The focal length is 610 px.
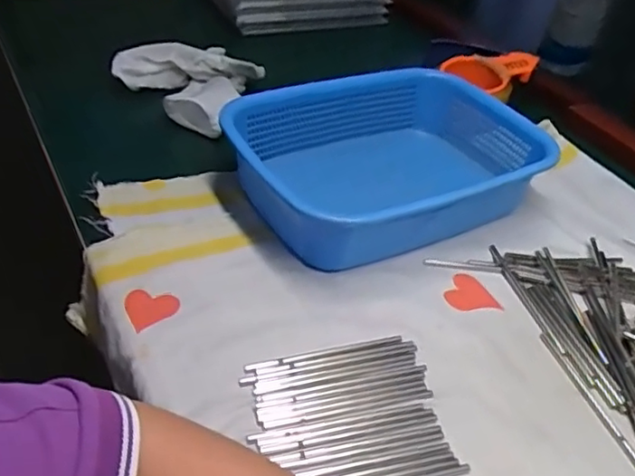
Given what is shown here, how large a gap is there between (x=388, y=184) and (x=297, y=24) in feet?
1.112

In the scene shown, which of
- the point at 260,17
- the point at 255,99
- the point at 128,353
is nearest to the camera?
the point at 128,353

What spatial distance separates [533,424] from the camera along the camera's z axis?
0.417 m

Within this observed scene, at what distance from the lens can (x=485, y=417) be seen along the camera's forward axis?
41.5 cm

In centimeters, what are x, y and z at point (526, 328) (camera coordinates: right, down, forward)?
(16.7, 7.2, 48.6)

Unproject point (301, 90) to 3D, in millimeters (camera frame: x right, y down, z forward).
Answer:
(-16, -146, 605)

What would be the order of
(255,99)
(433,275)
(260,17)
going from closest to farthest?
(433,275)
(255,99)
(260,17)

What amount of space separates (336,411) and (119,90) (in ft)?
1.579

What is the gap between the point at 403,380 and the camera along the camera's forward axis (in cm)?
42.5

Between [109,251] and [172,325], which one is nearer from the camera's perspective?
[172,325]

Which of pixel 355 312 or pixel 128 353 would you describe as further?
pixel 355 312

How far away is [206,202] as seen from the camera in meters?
0.559

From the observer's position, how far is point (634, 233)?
588 mm

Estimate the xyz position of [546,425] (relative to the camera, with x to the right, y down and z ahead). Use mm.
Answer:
(157, 129, 417)

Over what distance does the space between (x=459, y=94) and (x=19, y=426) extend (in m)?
0.540

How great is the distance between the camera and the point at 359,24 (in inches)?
36.71

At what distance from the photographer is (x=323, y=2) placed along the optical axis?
897mm

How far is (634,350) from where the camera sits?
1.530ft

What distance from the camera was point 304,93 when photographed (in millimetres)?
612

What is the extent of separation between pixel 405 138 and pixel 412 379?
1.108 ft

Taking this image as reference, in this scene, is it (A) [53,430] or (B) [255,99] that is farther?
(B) [255,99]

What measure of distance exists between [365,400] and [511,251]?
0.712ft

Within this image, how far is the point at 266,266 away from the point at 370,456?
0.179 meters
